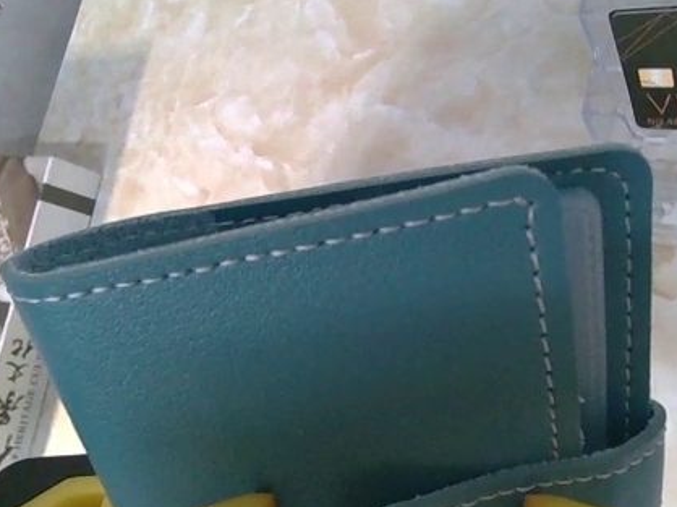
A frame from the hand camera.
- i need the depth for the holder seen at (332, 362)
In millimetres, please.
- 77 mm from the camera.
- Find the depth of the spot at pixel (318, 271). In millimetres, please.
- It's roughly 72 mm from the lens.
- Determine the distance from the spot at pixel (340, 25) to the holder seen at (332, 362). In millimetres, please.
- 337 mm
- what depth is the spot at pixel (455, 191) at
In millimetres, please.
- Depth: 69 mm.
